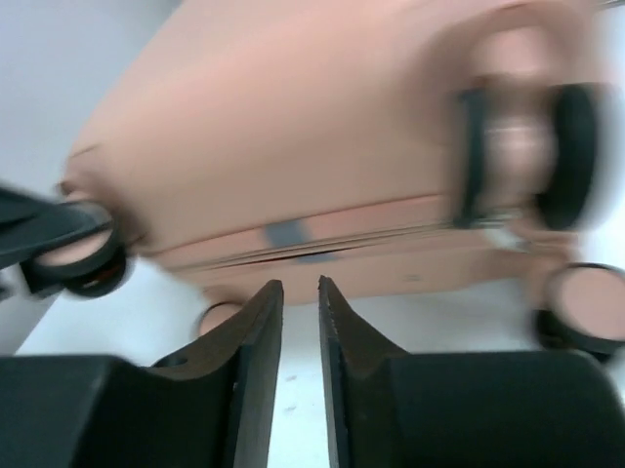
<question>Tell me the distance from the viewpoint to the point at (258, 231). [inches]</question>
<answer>10.3 inches</answer>
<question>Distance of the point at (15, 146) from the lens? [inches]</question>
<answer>24.5 inches</answer>
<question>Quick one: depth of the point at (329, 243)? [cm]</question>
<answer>25.7 centimeters</answer>
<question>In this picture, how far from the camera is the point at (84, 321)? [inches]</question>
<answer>22.1 inches</answer>
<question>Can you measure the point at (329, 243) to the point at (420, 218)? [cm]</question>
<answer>6.2 centimeters</answer>
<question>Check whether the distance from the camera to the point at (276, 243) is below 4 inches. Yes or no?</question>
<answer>no</answer>
